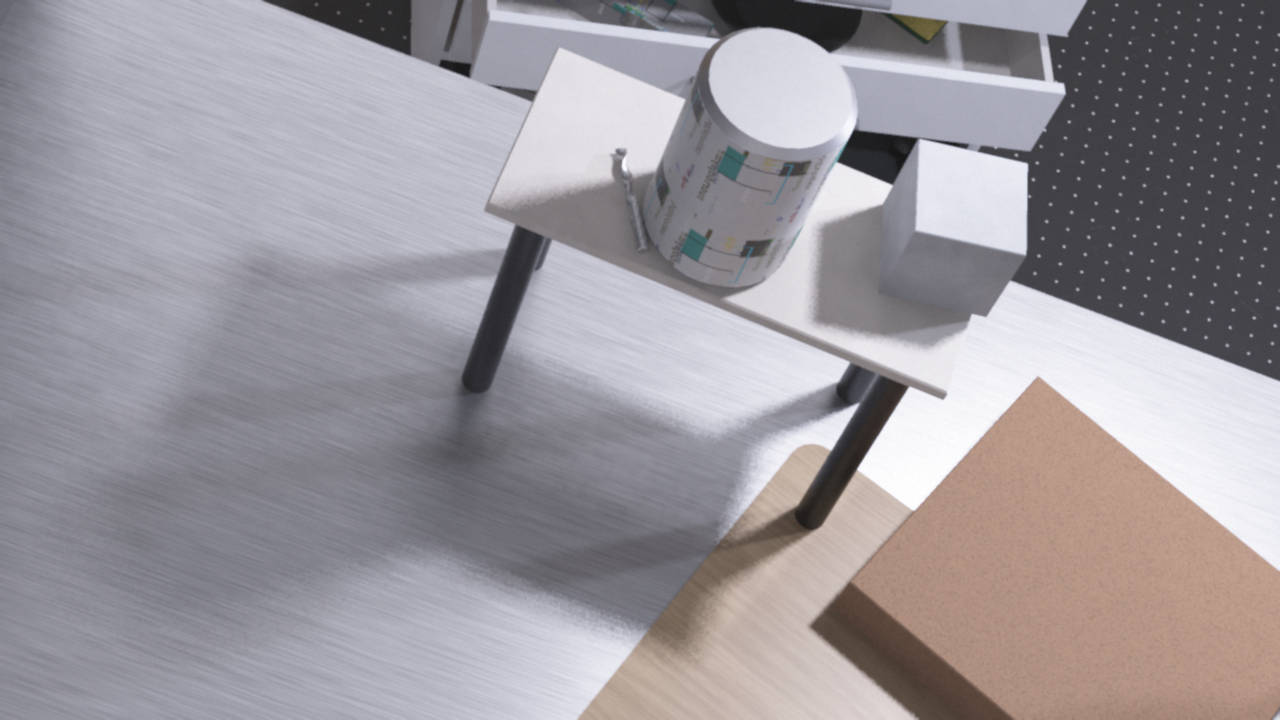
I'd like the distance from the camera to the block seen at (953, 228).
4.0 ft
Any idea how far the block seen at (953, 228) is from the can seen at (748, 156)?
0.4 ft
Let me know the depth of the can seen at (748, 156).
3.8 ft
